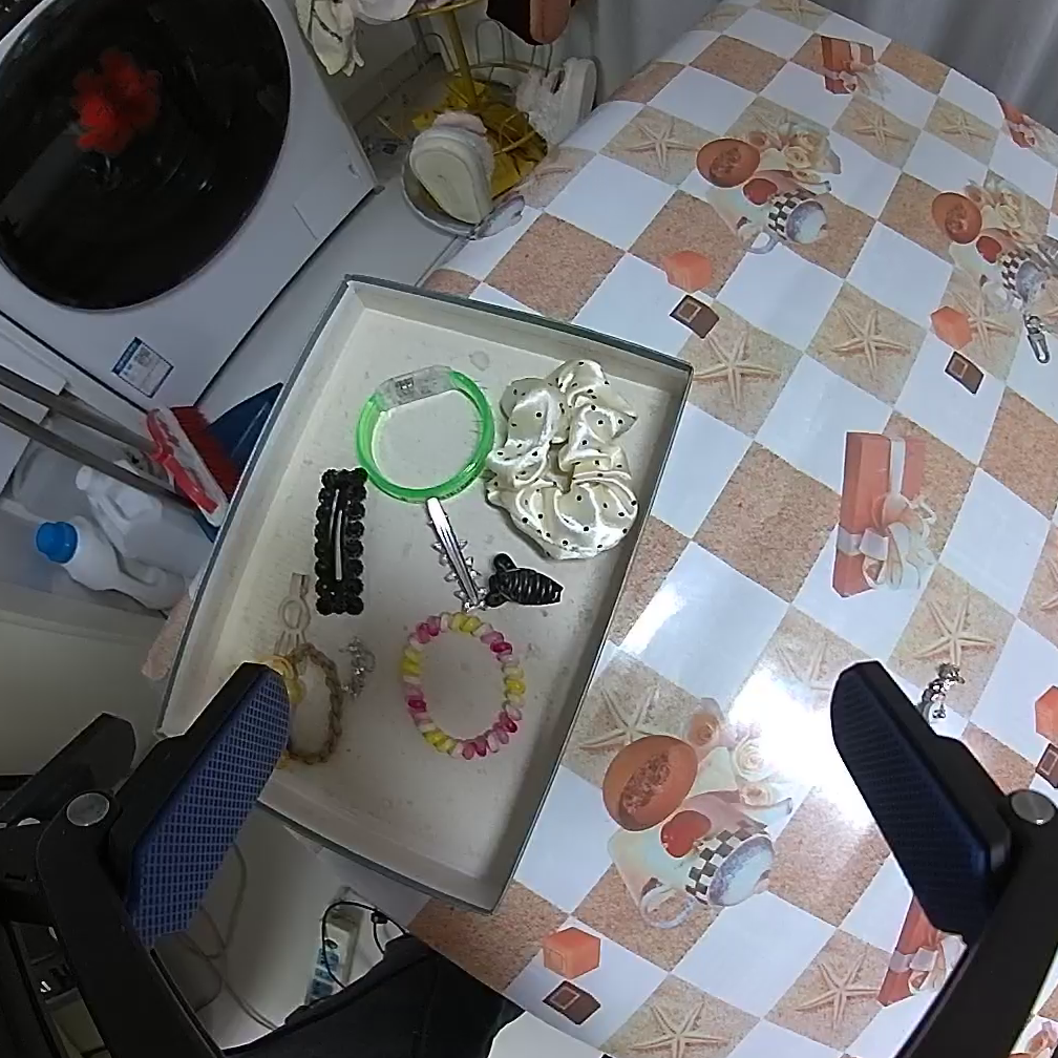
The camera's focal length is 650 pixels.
(1) Tap the cream scrunchie on its side farthest from the black barrette. Does it scoot right or left as the camera sees it? Answer in JSON.
Solution: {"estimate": "left"}
(2) If the wrist rolled 180 degrees so the camera is upside down, would the black barrette show up to the left or right of the cream scrunchie? Answer in JSON.
Solution: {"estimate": "right"}
